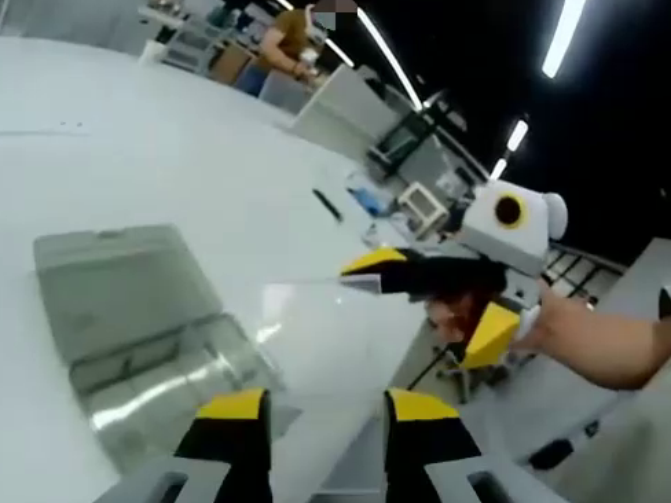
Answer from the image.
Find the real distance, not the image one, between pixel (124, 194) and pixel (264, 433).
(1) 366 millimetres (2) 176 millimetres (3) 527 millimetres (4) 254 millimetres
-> (1) 366 millimetres
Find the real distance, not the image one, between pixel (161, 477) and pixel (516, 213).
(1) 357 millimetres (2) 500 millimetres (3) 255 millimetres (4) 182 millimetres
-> (3) 255 millimetres
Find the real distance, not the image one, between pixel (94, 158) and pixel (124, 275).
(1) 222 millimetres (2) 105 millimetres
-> (1) 222 millimetres
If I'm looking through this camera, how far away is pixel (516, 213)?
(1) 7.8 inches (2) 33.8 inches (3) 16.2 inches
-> (1) 7.8 inches
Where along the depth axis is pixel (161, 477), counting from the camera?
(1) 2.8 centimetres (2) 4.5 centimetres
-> (2) 4.5 centimetres
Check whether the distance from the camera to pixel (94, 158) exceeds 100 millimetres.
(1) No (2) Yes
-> (2) Yes
